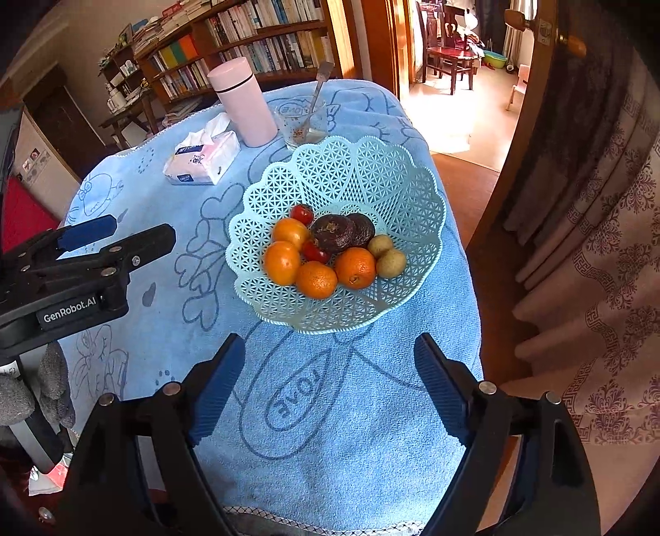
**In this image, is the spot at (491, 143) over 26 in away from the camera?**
yep

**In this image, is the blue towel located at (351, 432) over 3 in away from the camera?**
yep

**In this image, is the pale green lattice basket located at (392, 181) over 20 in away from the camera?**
nope

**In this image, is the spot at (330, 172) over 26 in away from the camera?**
nope

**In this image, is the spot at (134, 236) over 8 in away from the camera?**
nope

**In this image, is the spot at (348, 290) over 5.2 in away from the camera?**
yep

